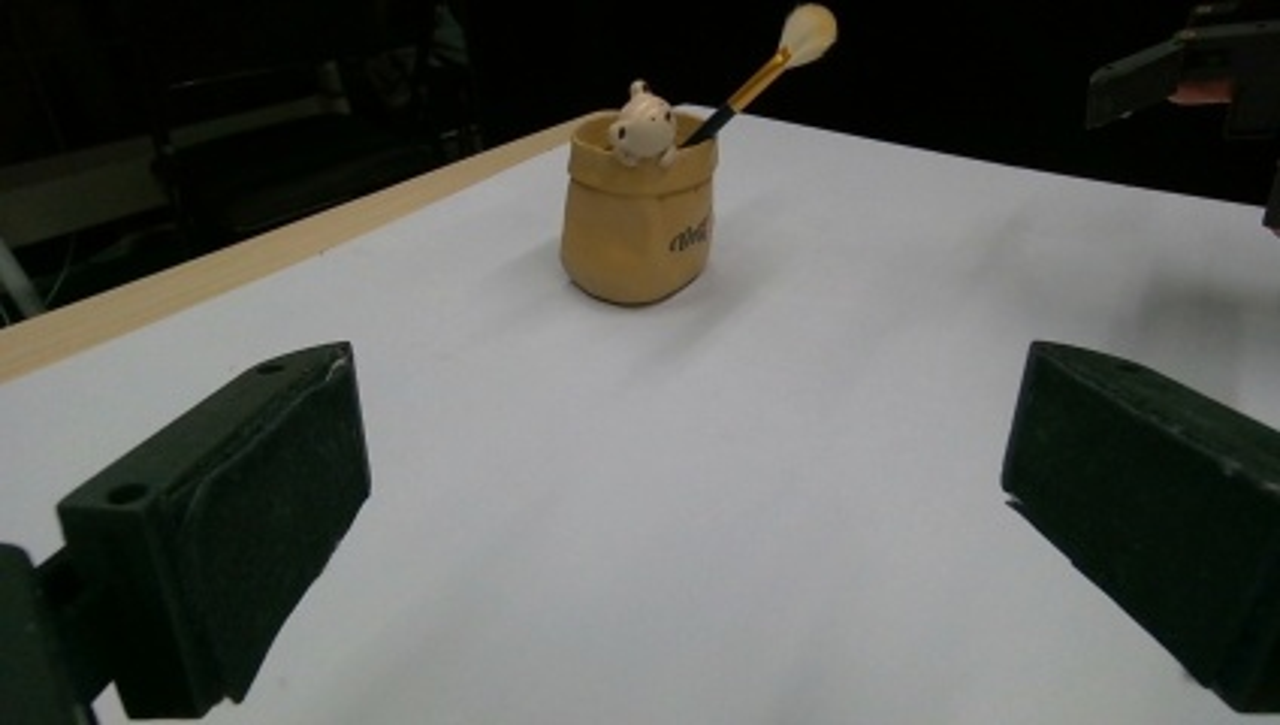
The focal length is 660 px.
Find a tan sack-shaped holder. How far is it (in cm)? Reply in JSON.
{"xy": [638, 206], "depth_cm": 30.9}
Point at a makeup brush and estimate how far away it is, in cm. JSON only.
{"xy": [807, 46], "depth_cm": 27.8}
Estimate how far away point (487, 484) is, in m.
0.24
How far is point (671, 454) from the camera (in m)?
0.25
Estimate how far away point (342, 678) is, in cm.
18.1
